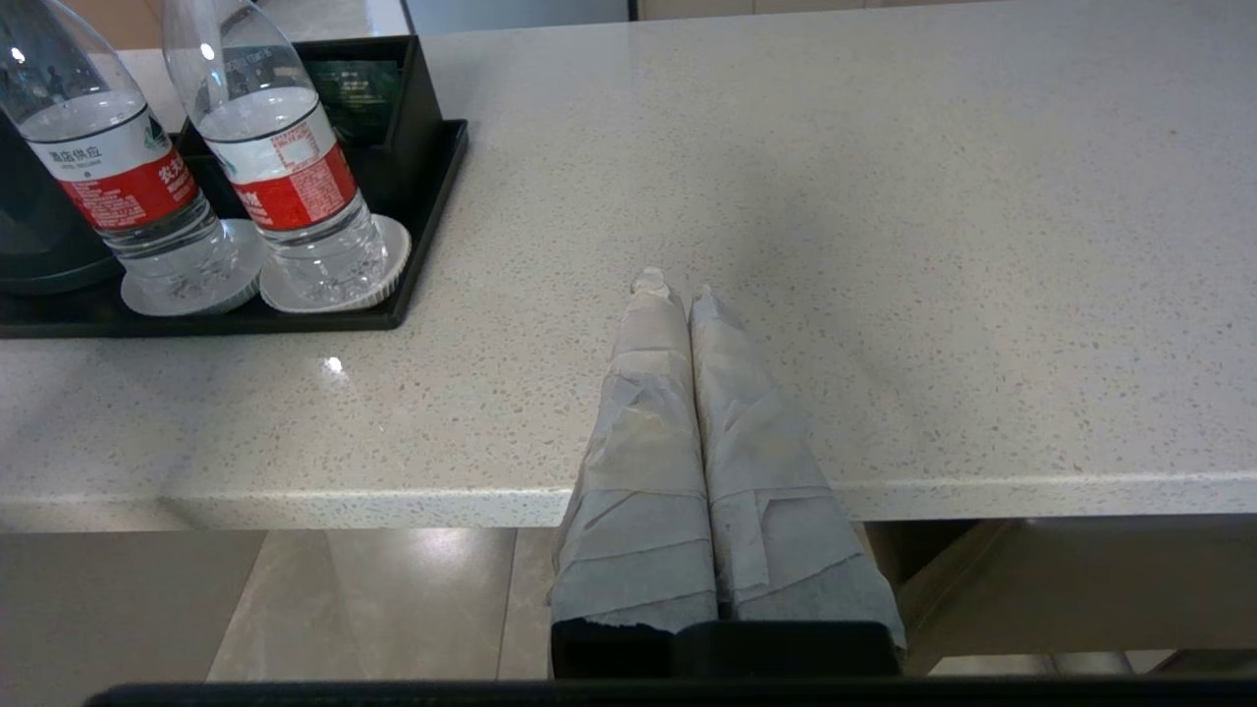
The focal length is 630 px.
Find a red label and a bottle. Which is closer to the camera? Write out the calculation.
Red label: at (124, 199), depth ≈ 36.8 cm
Bottle: at (233, 65), depth ≈ 31.8 cm
Depths: 31.8 < 36.8
Answer: bottle
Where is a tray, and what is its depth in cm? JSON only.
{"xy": [84, 312], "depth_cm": 40.8}
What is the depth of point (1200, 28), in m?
0.61
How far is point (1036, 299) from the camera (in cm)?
39.7
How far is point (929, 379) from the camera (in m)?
0.36
